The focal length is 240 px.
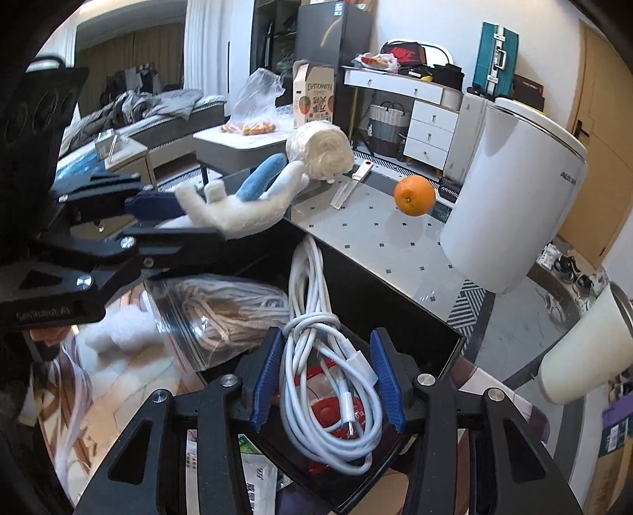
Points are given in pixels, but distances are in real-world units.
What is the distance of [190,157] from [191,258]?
1.873 meters

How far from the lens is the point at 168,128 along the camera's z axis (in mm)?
1147

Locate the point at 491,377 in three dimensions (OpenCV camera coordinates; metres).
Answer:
(0.156, 0.098, 0.179)

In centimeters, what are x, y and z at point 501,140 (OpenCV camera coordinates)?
(18.0, -13.8, 17.5)

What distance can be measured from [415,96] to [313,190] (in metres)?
1.625

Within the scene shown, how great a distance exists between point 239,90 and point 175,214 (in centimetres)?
328.3

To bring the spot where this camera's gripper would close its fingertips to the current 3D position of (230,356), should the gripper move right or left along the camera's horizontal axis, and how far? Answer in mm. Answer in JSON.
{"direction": "left", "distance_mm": 54}

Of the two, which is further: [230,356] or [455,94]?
[455,94]

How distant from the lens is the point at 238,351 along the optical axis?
125 mm

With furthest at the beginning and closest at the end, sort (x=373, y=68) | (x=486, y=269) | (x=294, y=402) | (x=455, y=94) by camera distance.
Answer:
1. (x=373, y=68)
2. (x=455, y=94)
3. (x=486, y=269)
4. (x=294, y=402)

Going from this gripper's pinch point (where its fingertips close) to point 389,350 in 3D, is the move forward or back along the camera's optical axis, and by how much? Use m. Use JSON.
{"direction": "back", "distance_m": 0.035}

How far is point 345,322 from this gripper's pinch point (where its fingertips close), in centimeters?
7.0

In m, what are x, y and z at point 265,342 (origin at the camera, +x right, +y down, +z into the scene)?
(-0.028, 0.030, 0.103)

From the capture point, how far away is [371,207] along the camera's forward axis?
36.2 cm

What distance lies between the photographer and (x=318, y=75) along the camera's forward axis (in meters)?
0.825

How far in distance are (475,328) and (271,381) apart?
22.4 cm

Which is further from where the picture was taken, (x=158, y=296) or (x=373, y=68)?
(x=373, y=68)

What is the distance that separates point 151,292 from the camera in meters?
0.124

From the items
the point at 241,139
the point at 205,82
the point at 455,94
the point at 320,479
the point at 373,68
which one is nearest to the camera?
the point at 320,479

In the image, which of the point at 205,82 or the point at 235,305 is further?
the point at 205,82

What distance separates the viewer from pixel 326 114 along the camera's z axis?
1016mm

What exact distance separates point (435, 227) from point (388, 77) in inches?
68.91

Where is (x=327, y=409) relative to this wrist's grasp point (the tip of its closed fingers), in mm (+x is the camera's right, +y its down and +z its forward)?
(-1, 49, 8)

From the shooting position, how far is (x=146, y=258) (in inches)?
3.30

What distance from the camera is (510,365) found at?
0.189 m

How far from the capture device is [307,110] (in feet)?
3.045

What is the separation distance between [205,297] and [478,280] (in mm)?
297
